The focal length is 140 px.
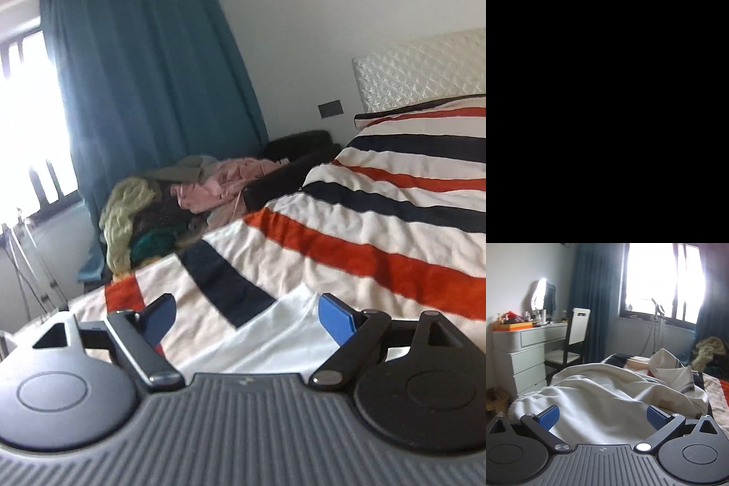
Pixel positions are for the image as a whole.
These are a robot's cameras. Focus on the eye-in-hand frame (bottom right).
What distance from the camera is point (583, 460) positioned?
0.048 metres

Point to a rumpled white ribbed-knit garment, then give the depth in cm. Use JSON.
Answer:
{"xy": [594, 404], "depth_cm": 32.0}

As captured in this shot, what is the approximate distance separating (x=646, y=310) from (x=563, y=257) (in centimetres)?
142.4

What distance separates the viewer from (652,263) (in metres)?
1.544

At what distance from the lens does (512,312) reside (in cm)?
106.6

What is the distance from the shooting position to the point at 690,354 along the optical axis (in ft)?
4.707

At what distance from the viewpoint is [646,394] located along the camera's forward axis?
0.348 meters

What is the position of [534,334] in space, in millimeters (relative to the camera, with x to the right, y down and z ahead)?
(-608, -264, 1042)

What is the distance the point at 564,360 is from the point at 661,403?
112.7 centimetres

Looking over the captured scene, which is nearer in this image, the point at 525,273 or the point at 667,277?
the point at 525,273

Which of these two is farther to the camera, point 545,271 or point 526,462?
point 545,271

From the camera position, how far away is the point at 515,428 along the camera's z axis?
2.86 inches

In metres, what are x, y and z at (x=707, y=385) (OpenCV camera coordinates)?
(0.508, 0.097, 0.567)

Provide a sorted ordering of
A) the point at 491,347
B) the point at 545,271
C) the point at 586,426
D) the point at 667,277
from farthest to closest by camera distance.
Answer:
the point at 667,277 → the point at 545,271 → the point at 491,347 → the point at 586,426

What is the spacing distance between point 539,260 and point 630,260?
4.150ft

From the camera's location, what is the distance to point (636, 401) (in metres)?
0.325

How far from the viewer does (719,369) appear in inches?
41.10

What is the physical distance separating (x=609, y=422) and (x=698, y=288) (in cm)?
203.0
